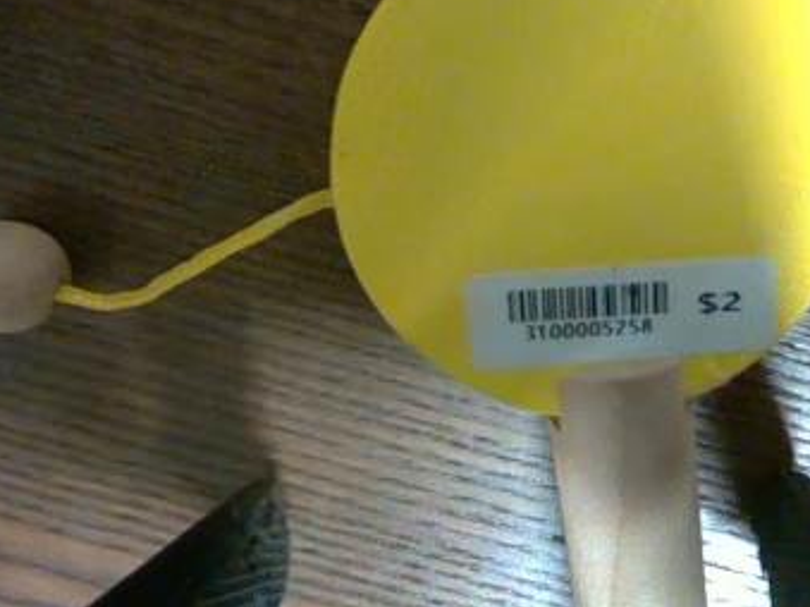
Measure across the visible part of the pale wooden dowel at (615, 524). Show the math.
Actual size ≈ 1.4 cm
Opposite edges: (567, 530), (698, 514)
Size in pixels = sqrt((698 - 567)^2 + (530 - 514)^2) = 132 px
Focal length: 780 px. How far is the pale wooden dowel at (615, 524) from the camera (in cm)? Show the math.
Depth = focal length * actual size / size in pixels = 780 * 1.4 / 132 = 8.3 cm
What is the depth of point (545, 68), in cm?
6.8
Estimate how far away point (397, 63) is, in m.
0.068
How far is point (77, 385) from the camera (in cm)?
9.1
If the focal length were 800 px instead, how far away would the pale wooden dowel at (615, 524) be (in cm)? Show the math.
Depth = focal length * actual size / size in pixels = 800 * 1.4 / 132 = 8.5 cm
